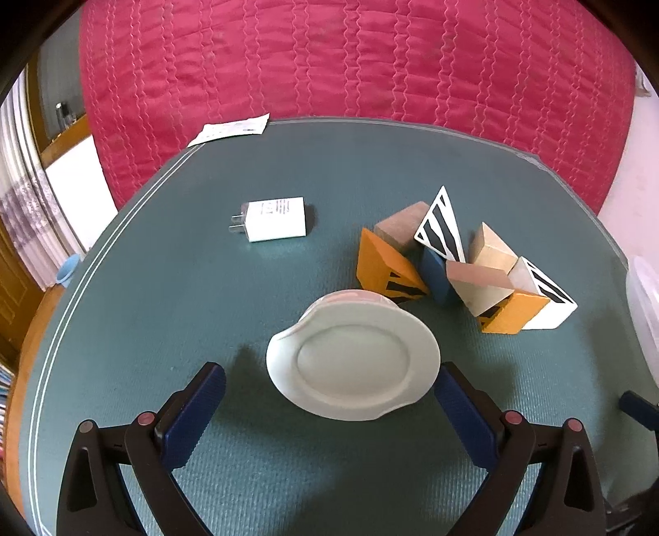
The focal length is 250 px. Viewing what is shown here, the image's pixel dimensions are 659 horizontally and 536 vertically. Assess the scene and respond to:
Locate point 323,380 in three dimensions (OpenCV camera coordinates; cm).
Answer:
(-0.3, 3.6, 9.6)

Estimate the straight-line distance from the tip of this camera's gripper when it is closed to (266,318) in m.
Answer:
0.045

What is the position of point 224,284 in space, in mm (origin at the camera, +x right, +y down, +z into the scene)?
(-72, -4, 161)

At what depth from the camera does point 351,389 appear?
9.8 centimetres

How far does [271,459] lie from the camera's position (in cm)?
9.6

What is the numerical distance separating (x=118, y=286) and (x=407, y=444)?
23.8 cm

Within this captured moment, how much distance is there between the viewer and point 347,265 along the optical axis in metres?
0.171

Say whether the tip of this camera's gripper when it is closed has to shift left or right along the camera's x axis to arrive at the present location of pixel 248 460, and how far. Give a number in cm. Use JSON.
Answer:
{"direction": "left", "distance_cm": 3.9}

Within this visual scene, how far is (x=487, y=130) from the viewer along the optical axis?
1.417ft

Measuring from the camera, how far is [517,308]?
0.374 feet

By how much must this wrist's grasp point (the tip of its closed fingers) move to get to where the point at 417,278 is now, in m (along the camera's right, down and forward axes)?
(0.050, -0.041, 0.012)

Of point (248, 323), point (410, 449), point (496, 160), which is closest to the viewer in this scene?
point (410, 449)

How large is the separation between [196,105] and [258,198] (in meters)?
0.437

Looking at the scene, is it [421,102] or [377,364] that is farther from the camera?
[421,102]

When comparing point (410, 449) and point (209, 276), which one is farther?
point (209, 276)

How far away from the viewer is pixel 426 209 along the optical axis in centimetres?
19.0

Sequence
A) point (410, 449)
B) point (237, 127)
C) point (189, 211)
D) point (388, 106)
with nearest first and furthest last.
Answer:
point (410, 449) → point (189, 211) → point (237, 127) → point (388, 106)

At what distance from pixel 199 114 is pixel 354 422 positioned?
632 mm

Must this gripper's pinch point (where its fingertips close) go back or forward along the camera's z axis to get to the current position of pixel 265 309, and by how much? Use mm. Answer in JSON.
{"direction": "forward", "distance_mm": 19}

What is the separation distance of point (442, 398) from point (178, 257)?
20.6 cm

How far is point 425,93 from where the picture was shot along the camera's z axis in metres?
0.394

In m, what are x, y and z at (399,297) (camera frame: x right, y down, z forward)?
(0.039, 0.004, 0.142)

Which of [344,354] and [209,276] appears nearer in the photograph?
[344,354]

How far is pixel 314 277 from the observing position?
0.538 feet

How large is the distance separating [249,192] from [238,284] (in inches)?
4.80

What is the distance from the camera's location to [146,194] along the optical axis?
25.4 cm

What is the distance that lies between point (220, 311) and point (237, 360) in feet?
0.119
